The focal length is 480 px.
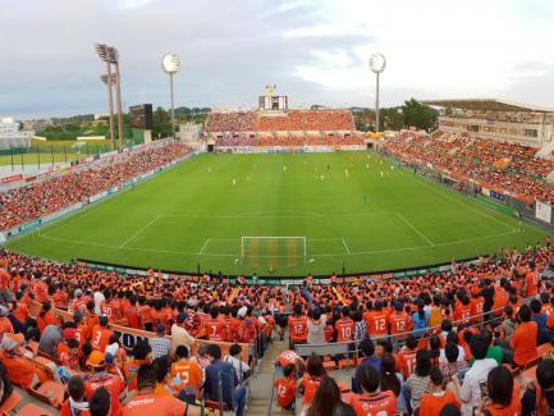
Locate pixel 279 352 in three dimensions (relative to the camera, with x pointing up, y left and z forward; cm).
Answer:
(-345, -6, 1139)

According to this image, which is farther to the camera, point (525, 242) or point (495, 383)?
point (525, 242)

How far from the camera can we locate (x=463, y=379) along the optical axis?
5405mm

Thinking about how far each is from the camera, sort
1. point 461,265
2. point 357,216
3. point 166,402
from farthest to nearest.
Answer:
point 357,216, point 461,265, point 166,402

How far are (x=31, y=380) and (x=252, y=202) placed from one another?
37.7 m

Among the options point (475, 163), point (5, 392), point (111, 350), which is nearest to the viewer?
point (5, 392)

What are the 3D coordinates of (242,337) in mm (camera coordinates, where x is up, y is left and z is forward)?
(-2849, 764, 10493)

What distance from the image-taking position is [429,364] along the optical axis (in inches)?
208

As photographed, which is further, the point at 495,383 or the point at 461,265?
the point at 461,265

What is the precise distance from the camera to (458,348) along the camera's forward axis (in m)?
6.07

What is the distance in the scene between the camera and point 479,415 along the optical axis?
442 cm

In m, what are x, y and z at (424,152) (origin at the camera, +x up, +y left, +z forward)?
(7.93, -21.20, 69.26)

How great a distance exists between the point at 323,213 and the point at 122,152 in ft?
125

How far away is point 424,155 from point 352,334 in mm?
61196

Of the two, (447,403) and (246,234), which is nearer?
(447,403)

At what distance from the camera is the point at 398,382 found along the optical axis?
17.6 feet

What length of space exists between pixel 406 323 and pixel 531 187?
35030 mm

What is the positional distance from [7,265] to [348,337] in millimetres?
15112

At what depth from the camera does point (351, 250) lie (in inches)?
1166

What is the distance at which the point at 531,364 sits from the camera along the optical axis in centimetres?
689

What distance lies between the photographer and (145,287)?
712 inches

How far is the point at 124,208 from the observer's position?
42788 millimetres

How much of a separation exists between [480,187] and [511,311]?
123 ft
